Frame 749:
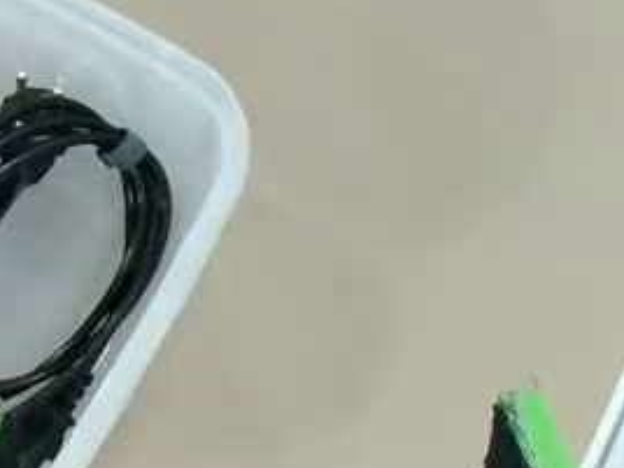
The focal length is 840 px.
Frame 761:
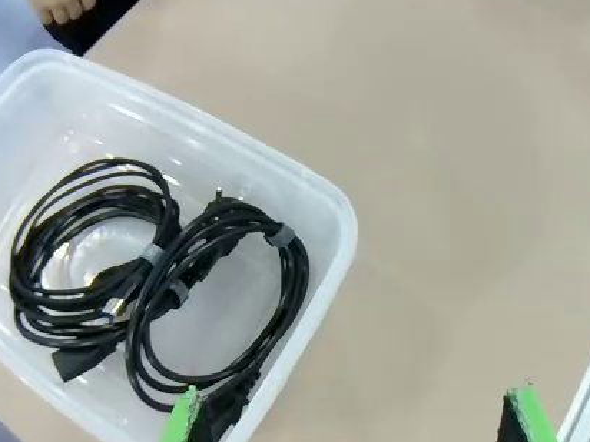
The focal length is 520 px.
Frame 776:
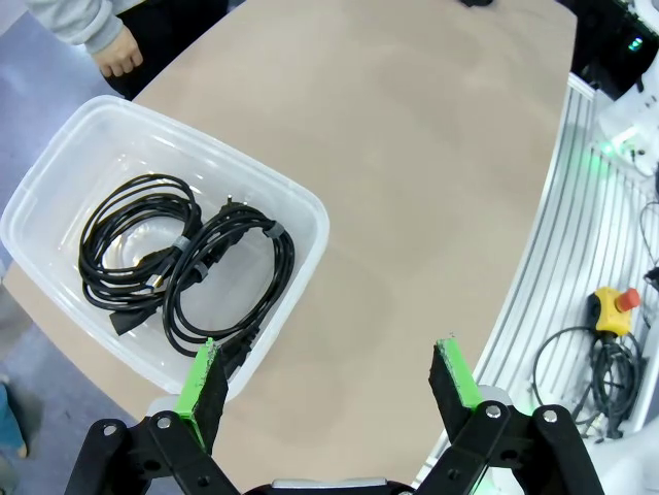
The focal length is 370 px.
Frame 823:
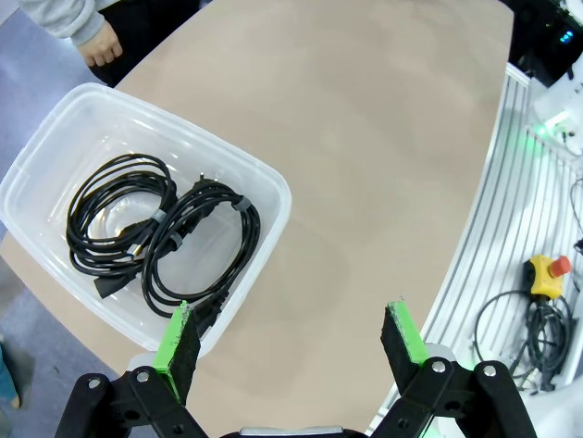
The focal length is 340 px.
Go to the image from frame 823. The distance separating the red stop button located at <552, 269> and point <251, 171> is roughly 0.614 metres.
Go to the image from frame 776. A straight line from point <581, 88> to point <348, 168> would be 0.813 metres long.
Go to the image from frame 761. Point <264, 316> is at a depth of 0.415 metres.
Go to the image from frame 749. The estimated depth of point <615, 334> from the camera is 0.442 metres.
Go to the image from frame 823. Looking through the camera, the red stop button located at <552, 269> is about 0.524 metres away.
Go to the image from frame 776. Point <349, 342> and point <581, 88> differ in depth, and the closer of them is point <349, 342>.
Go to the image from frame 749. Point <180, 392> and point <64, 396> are 0.062 metres apart.
